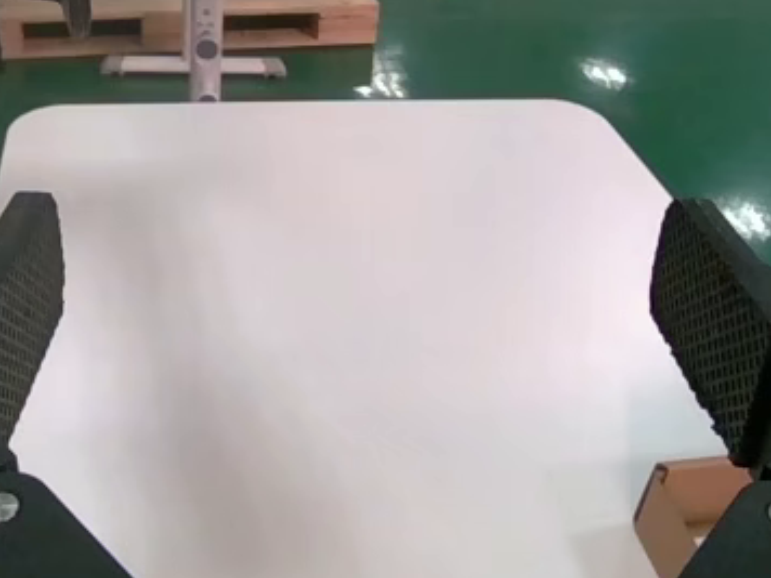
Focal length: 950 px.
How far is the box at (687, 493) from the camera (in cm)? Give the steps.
True size ≈ 6.3 cm
Opposite edges: (646, 548), (714, 459)
Size in the image = √((714 − 646)² + (548 − 459)²) = 112 px
Depth = focal length × true size / size in the image = 950 × 6.3 / 112 = 53.4 cm
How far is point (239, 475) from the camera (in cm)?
57.7
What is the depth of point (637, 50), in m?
2.851
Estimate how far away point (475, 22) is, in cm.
301.9
